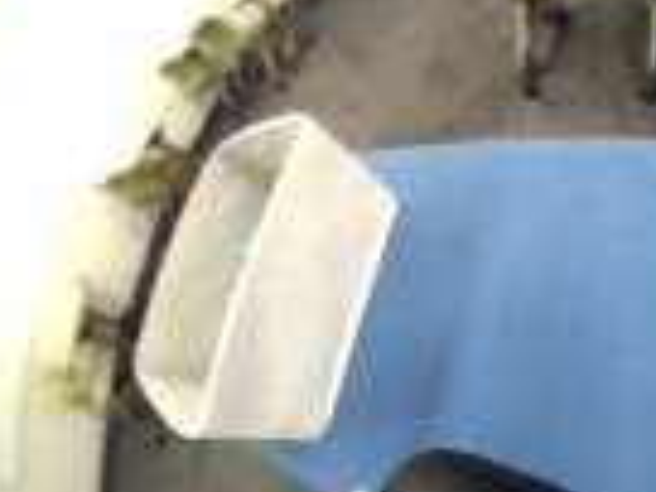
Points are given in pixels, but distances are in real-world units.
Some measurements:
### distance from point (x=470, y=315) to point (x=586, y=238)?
14.1 cm

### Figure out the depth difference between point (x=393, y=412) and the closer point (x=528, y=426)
9.5 cm

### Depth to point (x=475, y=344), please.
33.9 cm

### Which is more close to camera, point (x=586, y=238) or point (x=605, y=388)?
point (x=605, y=388)

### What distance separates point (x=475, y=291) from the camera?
36.2 cm

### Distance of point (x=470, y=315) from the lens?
35.6 cm

